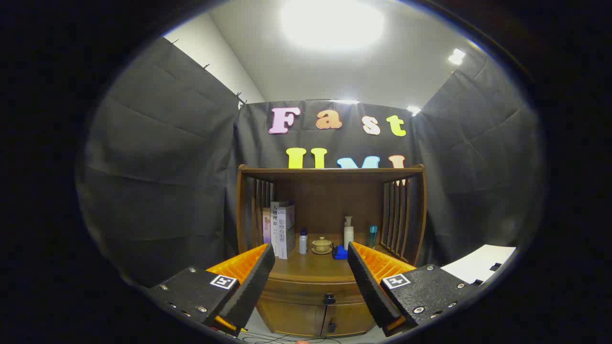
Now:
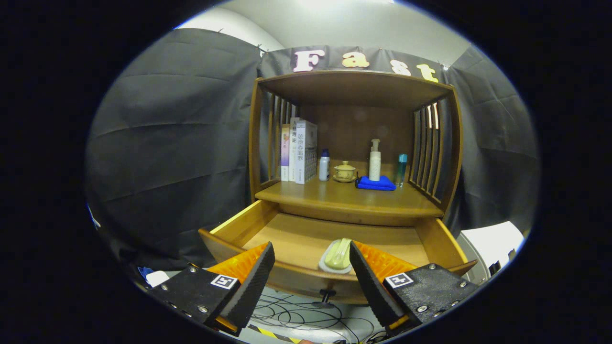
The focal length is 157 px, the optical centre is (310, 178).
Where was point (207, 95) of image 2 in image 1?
[184, 153]
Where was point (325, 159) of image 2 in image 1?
[304, 238]
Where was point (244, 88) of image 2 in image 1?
[220, 147]
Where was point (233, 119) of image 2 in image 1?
[209, 181]
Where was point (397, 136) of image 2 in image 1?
[367, 206]
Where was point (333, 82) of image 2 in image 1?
[313, 174]
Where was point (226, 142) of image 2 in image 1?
[203, 206]
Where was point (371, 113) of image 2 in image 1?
[343, 187]
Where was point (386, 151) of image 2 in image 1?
[357, 221]
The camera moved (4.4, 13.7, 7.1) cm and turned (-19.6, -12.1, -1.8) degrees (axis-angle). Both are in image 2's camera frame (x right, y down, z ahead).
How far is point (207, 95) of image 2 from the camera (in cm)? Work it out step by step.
In image 1: (184, 153)
Lens distortion: too large to triangulate
Depth ≈ 65.9 cm
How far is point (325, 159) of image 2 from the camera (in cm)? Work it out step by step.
In image 1: (304, 238)
Lens distortion: too large to triangulate
Depth ≈ 56.2 cm
